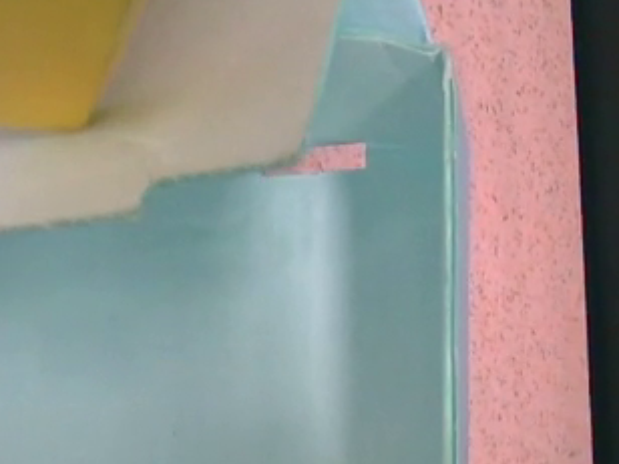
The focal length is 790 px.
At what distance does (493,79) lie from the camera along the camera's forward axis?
365 mm

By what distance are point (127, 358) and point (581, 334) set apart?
0.367 metres

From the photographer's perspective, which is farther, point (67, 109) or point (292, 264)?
point (292, 264)

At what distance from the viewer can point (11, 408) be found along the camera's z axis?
158 millimetres

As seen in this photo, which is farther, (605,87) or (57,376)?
(605,87)

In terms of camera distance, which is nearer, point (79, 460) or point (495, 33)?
point (79, 460)

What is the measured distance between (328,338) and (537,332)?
0.289m

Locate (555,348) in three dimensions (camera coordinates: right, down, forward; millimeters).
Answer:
(137, 65, 425)

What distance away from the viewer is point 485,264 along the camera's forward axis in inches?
13.96

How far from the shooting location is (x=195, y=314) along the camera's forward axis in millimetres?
150

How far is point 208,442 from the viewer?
14.6 cm

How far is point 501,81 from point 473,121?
0.039m

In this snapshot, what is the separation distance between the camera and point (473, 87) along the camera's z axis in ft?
1.145

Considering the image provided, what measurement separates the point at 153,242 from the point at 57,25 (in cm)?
9.0

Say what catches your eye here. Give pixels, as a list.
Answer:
- thin upright wall [447, 308]

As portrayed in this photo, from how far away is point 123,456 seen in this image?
15.1cm

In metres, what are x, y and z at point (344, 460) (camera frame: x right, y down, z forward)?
(0.006, 0.040, 0.137)

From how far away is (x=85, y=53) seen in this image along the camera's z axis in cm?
7.0
